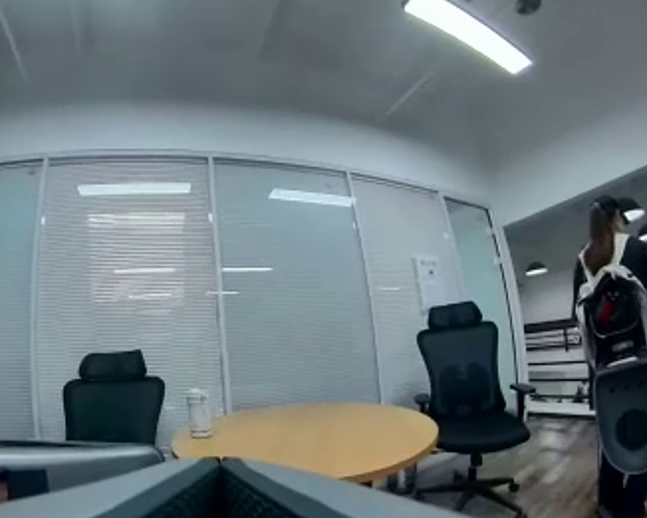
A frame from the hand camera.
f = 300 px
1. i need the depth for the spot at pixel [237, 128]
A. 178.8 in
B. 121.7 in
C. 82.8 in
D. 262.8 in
C
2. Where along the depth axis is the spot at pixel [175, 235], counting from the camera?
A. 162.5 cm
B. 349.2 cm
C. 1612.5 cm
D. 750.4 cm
A
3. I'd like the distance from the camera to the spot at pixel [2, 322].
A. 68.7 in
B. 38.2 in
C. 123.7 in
B
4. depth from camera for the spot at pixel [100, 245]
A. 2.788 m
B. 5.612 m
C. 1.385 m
C
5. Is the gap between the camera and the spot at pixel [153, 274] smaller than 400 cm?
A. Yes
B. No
A
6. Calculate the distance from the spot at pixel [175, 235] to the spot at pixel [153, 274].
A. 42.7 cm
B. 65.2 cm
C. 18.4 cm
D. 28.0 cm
D
